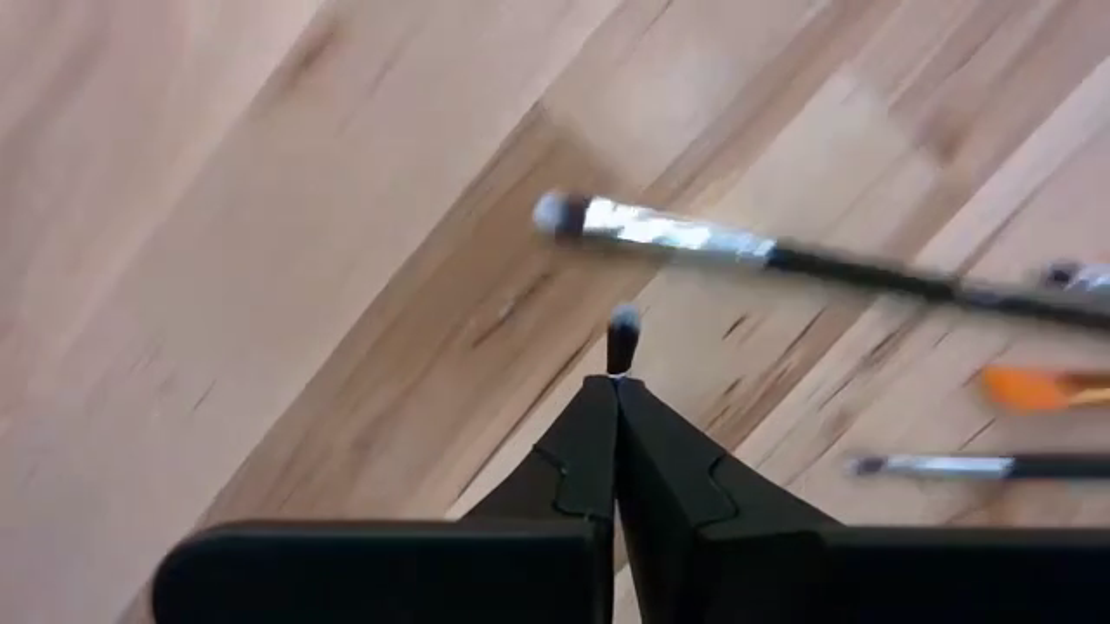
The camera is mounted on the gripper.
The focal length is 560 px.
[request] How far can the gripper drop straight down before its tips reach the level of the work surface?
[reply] roughly 0.020m
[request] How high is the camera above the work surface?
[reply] roughly 0.123m
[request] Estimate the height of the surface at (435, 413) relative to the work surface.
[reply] roughly 0.000m
